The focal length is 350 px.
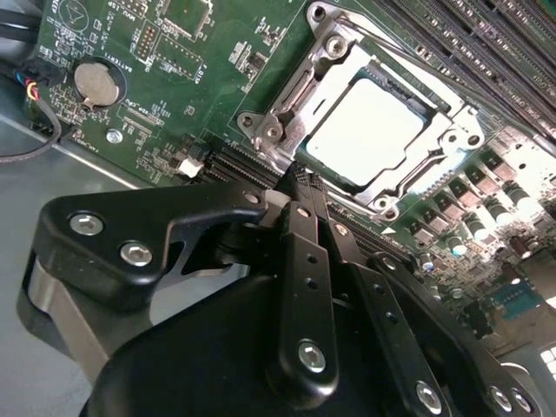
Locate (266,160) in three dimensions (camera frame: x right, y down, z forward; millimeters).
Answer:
(-5, -23, 173)

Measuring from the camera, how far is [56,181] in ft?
0.530

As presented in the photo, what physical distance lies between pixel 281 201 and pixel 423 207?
10.0 cm

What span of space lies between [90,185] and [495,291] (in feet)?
0.826

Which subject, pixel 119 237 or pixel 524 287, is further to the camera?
pixel 524 287

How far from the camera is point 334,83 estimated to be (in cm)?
14.7

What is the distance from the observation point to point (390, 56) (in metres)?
0.144

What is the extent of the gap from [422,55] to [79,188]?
6.60 inches

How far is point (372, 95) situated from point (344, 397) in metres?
0.121

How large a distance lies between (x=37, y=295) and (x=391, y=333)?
0.078 meters

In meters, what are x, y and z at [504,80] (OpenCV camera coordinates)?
(0.098, -0.055, 0.147)

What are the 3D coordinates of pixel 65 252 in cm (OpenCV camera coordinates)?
(-4.0, 0.9, 6.5)

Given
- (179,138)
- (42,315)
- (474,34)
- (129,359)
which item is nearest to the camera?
(129,359)

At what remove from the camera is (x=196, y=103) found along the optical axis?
0.163m

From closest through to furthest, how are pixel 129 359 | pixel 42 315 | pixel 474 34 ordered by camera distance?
pixel 129 359
pixel 42 315
pixel 474 34

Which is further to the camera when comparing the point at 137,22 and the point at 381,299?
the point at 137,22

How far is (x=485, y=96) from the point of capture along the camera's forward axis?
0.498 ft

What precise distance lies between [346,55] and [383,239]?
109 mm

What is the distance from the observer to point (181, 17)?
14.2 cm

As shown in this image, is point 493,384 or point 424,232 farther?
point 424,232

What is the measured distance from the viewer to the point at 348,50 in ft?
0.459

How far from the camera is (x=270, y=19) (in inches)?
5.53

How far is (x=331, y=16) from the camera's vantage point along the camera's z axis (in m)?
0.136
